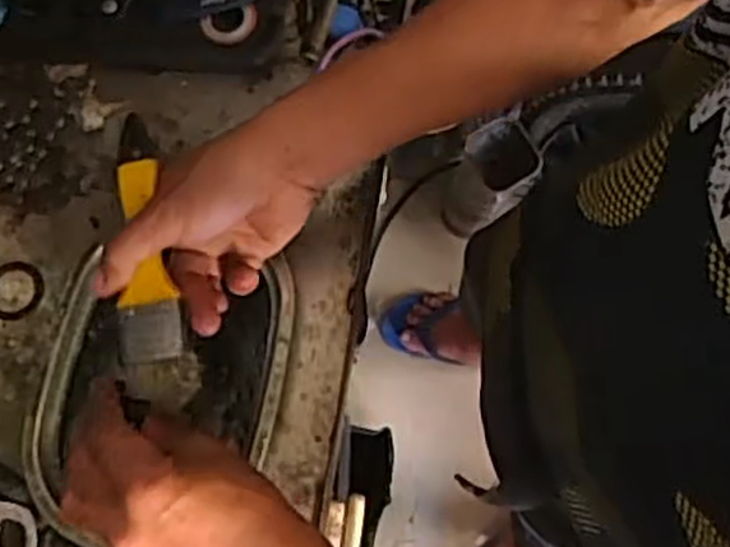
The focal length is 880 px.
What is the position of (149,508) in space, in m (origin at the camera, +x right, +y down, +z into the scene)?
(-0.103, 0.111, 0.446)

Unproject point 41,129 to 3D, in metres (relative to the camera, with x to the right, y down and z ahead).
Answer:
(-0.237, -0.108, 0.646)

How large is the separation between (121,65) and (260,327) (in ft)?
0.75

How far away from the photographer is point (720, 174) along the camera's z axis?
29.0cm

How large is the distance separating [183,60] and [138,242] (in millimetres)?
202

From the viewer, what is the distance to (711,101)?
0.29 metres

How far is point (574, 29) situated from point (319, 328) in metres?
0.27

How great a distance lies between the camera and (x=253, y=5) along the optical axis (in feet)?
1.99

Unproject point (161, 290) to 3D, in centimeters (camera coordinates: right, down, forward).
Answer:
(-11.5, 0.8, 50.8)

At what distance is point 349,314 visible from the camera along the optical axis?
617 millimetres

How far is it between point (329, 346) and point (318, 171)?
0.513 feet

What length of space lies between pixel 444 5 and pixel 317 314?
0.805 ft

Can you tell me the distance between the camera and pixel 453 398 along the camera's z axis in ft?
4.63

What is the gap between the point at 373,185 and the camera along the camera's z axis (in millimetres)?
634

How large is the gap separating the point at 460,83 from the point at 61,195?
32.2cm

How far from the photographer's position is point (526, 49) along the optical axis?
1.547 feet

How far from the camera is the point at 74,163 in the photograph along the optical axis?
25.55 inches

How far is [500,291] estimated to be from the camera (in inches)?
25.46
